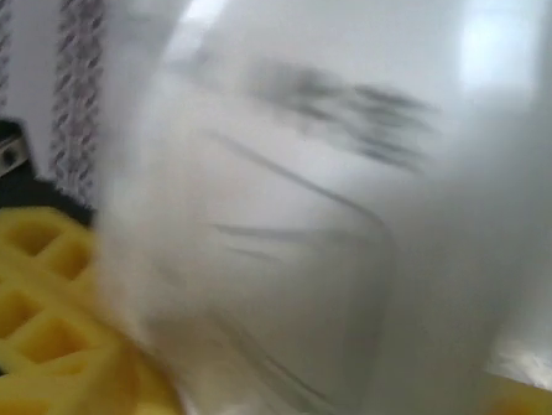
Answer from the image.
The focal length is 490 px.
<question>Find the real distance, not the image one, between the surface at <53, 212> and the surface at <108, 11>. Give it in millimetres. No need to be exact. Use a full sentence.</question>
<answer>Between the surface at <53, 212> and the surface at <108, 11>, the distance is 683 mm.</answer>
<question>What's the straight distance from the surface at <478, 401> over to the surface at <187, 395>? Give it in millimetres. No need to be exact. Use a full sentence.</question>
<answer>The vector from the surface at <478, 401> to the surface at <187, 395> has a length of 56 mm.</answer>
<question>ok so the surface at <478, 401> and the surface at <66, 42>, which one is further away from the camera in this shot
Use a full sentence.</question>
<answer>Of the two, the surface at <478, 401> and the surface at <66, 42>, the farther is the surface at <66, 42>.</answer>
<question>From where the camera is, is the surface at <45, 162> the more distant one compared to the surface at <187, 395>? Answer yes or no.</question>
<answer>yes</answer>
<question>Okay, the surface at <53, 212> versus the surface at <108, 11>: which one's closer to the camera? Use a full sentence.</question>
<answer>When the surface at <53, 212> and the surface at <108, 11> are compared by distance to the camera, the closer is the surface at <53, 212>.</answer>
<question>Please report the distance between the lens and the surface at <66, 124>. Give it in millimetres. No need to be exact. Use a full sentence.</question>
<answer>The surface at <66, 124> has a depth from the camera of 725 mm.</answer>
